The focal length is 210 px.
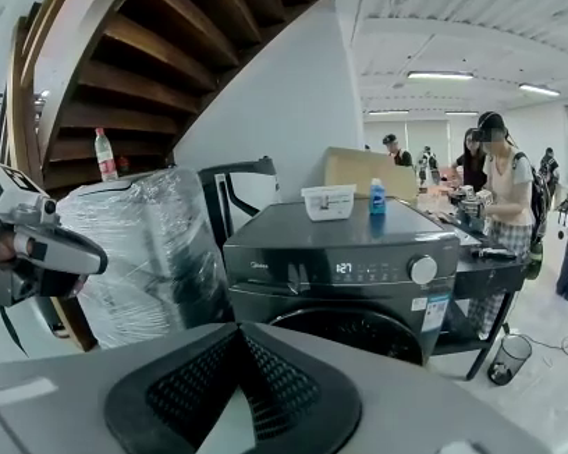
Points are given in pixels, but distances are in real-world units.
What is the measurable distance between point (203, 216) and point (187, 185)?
0.571ft

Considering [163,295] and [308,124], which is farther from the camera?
[308,124]

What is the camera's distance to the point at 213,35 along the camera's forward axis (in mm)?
1045

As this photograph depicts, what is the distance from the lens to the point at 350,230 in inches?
22.46

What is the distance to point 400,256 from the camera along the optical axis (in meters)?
0.460

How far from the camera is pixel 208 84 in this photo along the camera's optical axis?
1.469 meters

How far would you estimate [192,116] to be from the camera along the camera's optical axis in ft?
5.626

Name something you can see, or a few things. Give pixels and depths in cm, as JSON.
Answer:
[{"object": "lit display", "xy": [343, 269], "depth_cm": 48.4}]

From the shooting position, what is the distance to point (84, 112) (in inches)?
31.02

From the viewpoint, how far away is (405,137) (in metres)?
5.966

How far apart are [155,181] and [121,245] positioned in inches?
10.67

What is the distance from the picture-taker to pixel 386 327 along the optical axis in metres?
0.463

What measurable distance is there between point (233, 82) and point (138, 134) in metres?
0.965

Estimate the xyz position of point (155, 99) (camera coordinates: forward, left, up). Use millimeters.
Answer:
(1148, 864, 903)

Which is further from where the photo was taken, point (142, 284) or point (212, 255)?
point (212, 255)

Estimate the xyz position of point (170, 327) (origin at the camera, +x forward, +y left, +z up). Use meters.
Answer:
(0.746, 0.459, -0.431)

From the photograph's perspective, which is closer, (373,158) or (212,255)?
(212,255)

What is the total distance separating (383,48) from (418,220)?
11.185 feet
